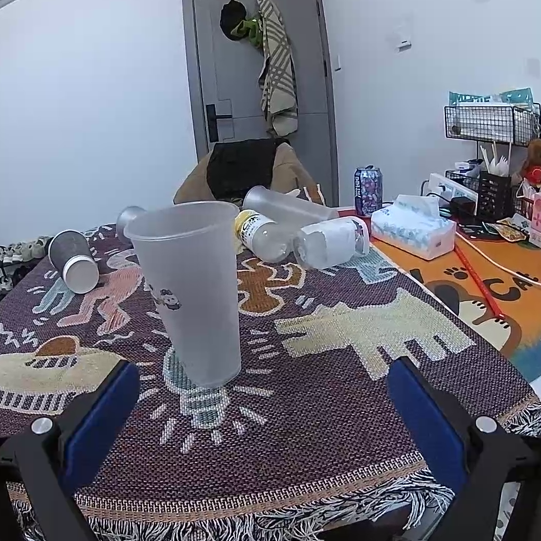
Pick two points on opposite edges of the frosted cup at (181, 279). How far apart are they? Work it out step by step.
Physical size ≈ 14.2 cm
Edges: (181, 204), (183, 366)
Size in the image = √((183 − 181)² + (366 − 204)²) = 162 px
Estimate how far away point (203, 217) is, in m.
0.265
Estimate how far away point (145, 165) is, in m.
1.770
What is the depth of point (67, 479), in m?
0.053
